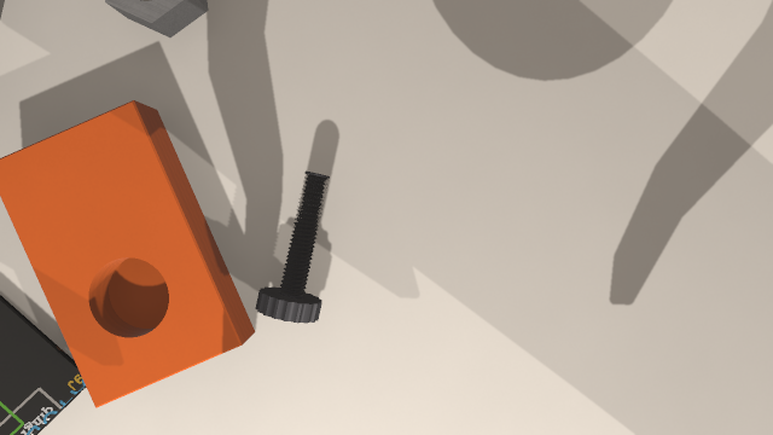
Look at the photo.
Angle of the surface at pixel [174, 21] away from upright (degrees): 0
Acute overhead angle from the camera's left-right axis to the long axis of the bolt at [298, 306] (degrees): 78
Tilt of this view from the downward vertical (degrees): 1
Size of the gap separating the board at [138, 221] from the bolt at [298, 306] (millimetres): 7
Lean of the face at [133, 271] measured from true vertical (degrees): 90
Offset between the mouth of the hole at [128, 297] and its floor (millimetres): 11
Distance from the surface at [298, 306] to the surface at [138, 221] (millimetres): 53
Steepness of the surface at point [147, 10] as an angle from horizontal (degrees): 0
